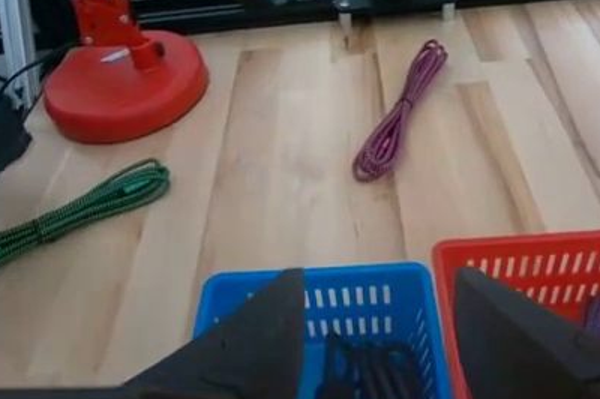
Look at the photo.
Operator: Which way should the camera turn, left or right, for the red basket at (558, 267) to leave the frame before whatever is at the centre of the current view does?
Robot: Left
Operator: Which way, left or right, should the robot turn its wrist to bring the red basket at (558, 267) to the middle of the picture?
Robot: Right
